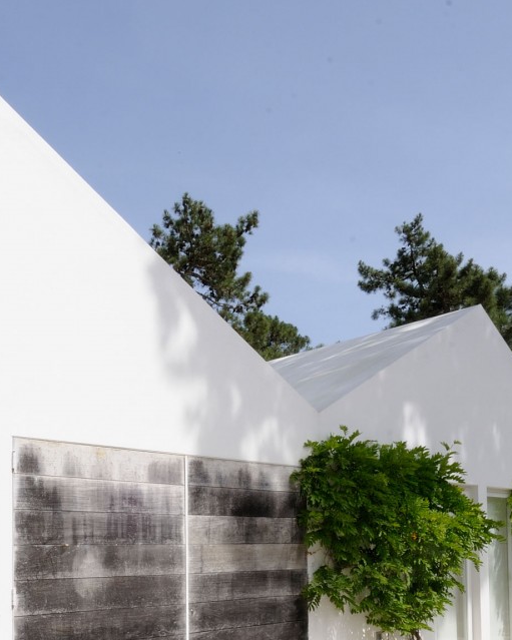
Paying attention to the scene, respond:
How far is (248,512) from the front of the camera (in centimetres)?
761

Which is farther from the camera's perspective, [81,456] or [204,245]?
[204,245]

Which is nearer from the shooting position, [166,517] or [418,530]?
[166,517]

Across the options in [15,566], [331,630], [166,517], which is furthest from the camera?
[331,630]

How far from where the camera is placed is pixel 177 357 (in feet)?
23.5

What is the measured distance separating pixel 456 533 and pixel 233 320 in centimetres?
1841

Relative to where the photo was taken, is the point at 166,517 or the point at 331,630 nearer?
the point at 166,517

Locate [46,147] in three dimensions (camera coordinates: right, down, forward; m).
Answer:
(-1.65, -1.35, 6.43)

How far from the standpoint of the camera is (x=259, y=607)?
7498 millimetres

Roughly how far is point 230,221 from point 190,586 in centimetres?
2001

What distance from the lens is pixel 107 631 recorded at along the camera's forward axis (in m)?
6.21

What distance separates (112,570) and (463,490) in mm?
5783

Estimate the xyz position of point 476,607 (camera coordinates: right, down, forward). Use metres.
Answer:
(2.86, 3.74, 10.49)

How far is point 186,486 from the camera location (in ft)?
23.3

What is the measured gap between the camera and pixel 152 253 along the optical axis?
7129 millimetres

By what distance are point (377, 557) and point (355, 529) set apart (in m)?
0.46

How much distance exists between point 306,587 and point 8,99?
5.26 meters

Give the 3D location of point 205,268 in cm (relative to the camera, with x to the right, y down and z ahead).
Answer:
(-161, -162, 2611)

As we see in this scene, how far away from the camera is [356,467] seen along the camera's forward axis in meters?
8.27

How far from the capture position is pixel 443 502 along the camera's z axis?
900 cm

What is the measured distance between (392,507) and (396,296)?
2313cm

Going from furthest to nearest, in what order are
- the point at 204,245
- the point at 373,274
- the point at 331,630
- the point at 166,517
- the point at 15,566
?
the point at 373,274 → the point at 204,245 → the point at 331,630 → the point at 166,517 → the point at 15,566

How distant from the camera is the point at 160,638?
660 centimetres
